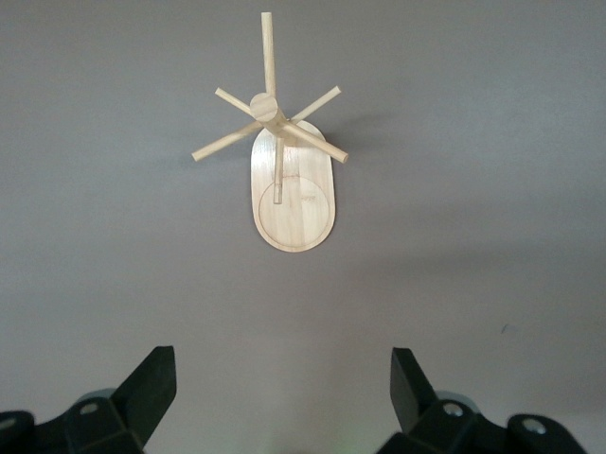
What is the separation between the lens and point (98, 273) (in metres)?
0.651

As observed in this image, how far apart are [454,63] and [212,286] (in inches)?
21.52

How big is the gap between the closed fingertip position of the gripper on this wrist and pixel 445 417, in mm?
80

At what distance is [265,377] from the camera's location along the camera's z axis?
2.195 ft

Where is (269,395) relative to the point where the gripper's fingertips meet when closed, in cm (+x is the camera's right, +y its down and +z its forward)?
(-5.7, 24.2, 51.0)

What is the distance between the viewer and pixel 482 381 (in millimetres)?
656

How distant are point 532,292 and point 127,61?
2.576ft

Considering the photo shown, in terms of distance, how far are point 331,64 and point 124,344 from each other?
2.008ft

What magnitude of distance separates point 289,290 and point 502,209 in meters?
0.386

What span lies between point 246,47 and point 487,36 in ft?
1.251

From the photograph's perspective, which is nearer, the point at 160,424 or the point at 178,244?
the point at 178,244

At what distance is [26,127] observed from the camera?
2.022 feet

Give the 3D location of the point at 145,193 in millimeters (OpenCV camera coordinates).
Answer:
(-276, -65, 628)

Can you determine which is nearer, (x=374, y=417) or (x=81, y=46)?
(x=81, y=46)

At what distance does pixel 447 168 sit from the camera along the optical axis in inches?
23.81

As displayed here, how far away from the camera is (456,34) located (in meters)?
0.574

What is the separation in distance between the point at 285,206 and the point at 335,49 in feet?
0.867

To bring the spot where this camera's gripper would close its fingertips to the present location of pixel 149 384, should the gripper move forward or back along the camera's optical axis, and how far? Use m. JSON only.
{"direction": "back", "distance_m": 0.039}

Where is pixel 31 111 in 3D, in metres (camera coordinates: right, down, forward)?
(-0.461, -0.202, 0.612)

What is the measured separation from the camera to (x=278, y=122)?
0.351 meters

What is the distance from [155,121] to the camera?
0.609 metres

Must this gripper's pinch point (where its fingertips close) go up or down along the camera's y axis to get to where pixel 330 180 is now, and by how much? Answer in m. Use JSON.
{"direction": "up", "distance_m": 0.146}

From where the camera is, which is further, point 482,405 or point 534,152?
point 482,405

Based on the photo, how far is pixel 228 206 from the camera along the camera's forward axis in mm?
627

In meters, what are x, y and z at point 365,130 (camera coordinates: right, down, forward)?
(0.097, -0.166, 0.600)
